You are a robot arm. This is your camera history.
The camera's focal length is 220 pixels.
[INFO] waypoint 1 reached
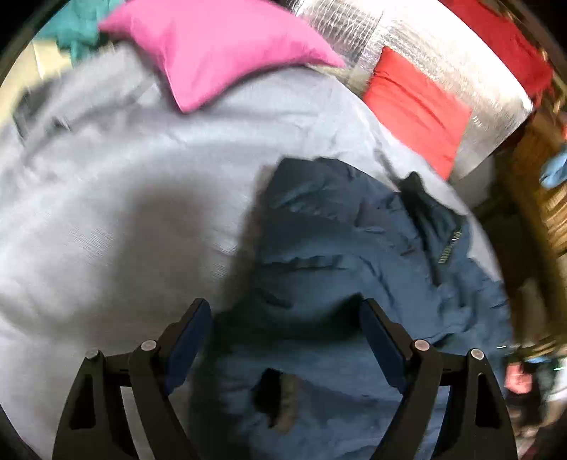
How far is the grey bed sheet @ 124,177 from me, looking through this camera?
15.6 centimeters
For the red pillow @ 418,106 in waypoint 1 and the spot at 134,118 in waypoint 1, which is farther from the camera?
the red pillow @ 418,106 in waypoint 1
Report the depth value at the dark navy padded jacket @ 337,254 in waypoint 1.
13.1 centimeters
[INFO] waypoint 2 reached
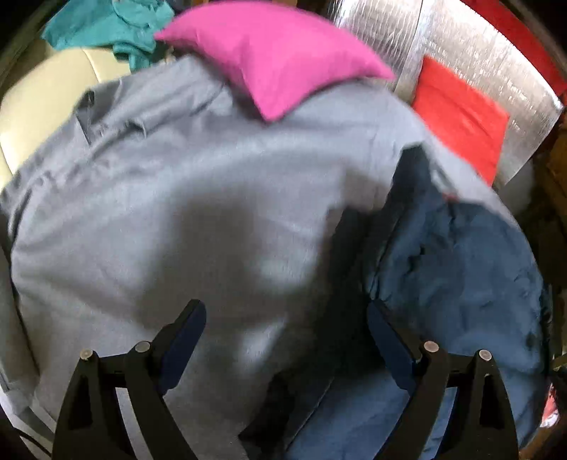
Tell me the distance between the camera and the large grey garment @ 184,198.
19.6 centimeters
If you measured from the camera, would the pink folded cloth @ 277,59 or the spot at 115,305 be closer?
the spot at 115,305
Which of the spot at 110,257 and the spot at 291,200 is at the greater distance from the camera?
the spot at 291,200
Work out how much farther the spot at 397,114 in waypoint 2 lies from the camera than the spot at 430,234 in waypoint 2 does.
21.8 centimeters
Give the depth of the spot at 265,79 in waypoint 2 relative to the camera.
22.0 centimeters
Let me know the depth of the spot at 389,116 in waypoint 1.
48.6 centimeters
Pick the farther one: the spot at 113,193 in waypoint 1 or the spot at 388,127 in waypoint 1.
the spot at 388,127 in waypoint 1
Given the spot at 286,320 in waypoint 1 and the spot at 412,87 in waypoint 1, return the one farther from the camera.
the spot at 412,87 in waypoint 1
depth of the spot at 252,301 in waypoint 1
12.3 centimeters
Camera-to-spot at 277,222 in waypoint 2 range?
20.0 centimeters
